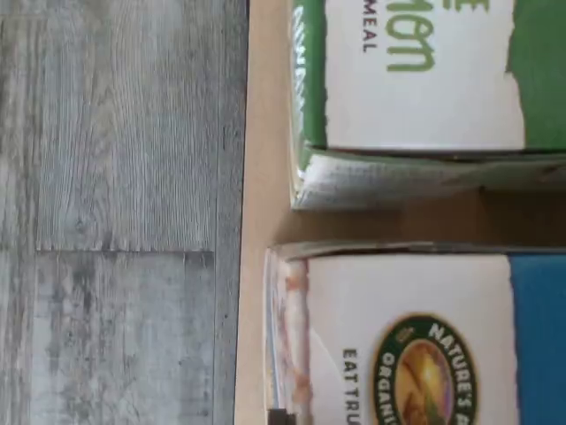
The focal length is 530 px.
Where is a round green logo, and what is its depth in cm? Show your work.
Pixel: (425, 384)
Edge pixels: (374, 369), (473, 369)
Span in the image = 473 - 374 = 99 px
Actual span ≈ 2.0 cm
Depth = focal length * actual span / span in the image = 530 * 2.0 / 99 = 10.7 cm
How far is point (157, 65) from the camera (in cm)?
40.1
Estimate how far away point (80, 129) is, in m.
0.400
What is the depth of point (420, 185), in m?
0.163
